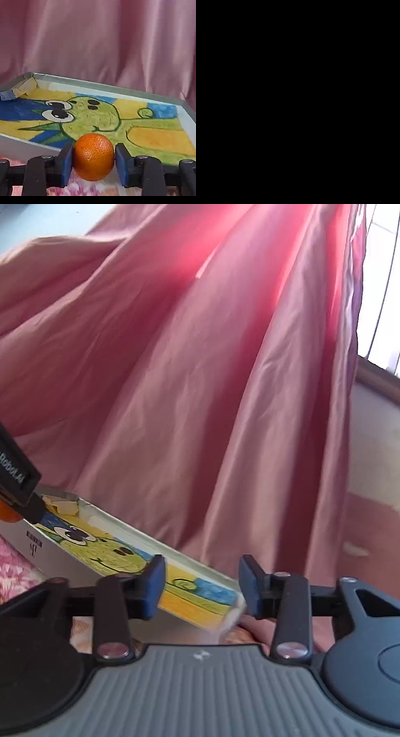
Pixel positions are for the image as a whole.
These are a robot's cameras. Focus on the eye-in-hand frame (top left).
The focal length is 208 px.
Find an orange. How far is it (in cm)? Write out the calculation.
Location: (94, 156)
Edge pixels: (93, 132), (93, 181)
Apparent span = 181 - 132 = 49 px
True span ≈ 3.5 cm
Distance = focal length × true span / apparent span = 208 × 3.5 / 49 = 14.9 cm
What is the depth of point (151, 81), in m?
0.423
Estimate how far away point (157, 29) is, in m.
0.371
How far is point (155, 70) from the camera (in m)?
0.416
